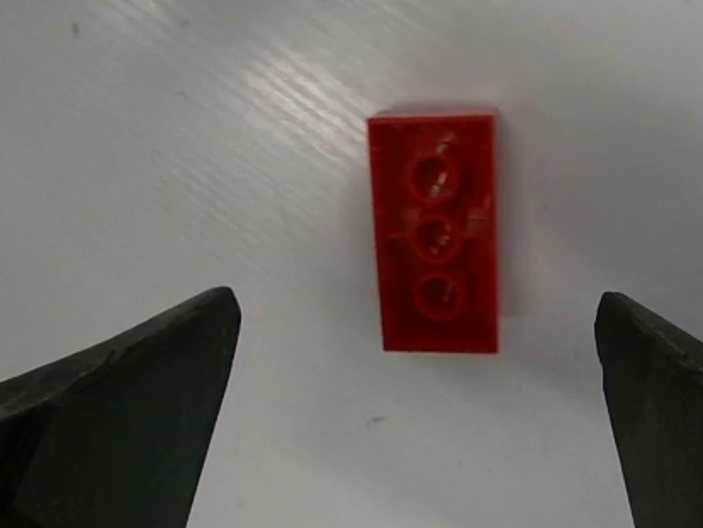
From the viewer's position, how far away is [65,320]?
9.28 inches

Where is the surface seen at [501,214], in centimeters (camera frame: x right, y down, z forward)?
(4.2, -1.4, 18.4)

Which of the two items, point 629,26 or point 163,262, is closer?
point 629,26

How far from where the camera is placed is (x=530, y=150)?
0.17 metres

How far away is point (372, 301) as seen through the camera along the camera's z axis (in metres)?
0.20

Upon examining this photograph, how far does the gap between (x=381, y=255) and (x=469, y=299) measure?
0.086 ft

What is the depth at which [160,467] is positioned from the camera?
0.386 ft

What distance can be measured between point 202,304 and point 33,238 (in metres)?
0.12

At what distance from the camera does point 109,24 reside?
0.638 feet

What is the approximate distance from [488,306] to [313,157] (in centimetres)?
6.5

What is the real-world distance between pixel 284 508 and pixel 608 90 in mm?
175

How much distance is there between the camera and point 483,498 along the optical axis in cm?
21.9

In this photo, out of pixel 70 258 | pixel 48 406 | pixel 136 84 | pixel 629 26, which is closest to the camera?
pixel 48 406

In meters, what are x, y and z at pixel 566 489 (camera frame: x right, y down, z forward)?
(0.069, 0.072, 0.209)

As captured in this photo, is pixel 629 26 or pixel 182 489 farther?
pixel 629 26

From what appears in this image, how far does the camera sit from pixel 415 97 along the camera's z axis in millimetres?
179

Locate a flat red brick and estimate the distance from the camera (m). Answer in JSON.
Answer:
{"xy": [435, 233], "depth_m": 0.172}

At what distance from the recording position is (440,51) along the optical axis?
17.3cm
